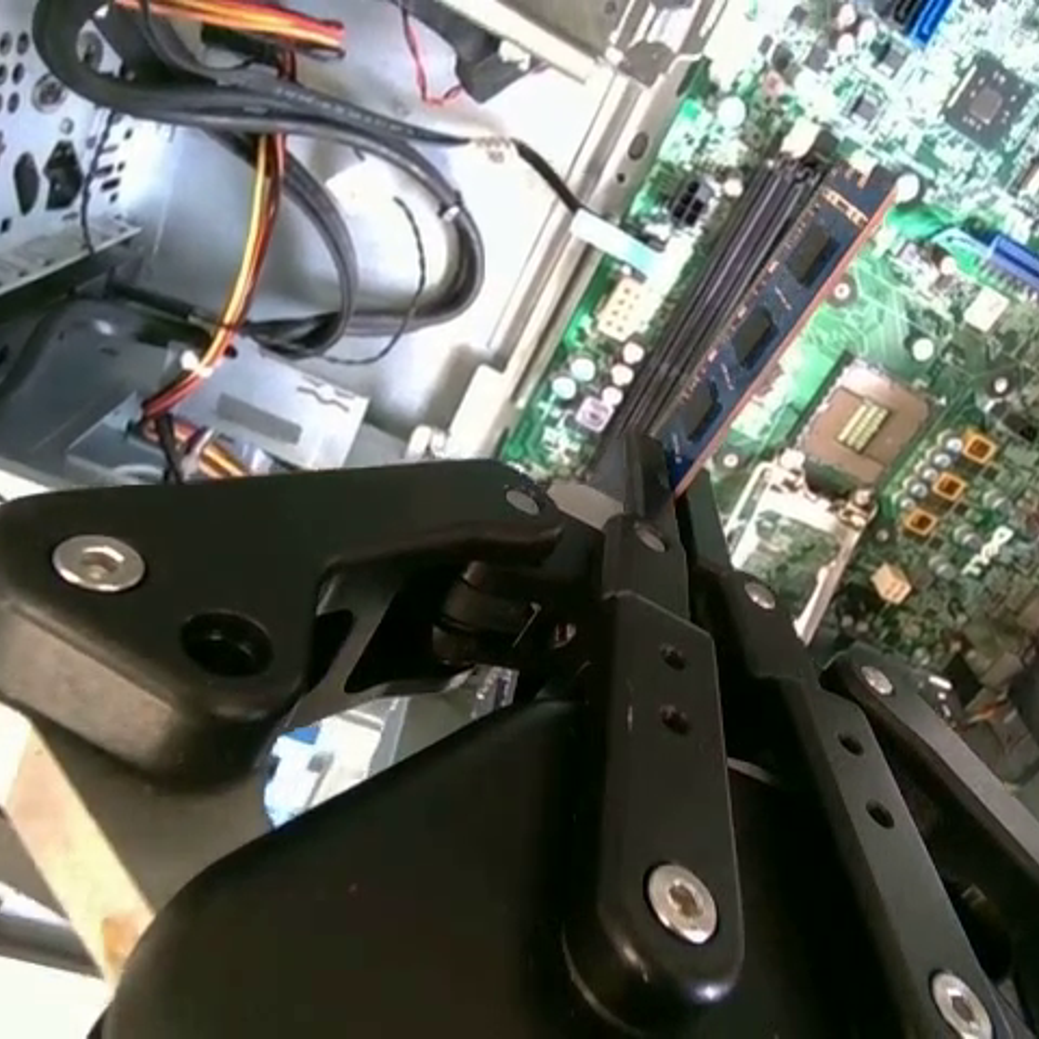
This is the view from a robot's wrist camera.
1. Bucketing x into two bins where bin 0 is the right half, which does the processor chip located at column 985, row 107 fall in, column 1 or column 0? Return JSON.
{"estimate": "column 0"}
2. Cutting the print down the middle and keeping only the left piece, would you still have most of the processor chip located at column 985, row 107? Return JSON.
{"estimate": "no"}
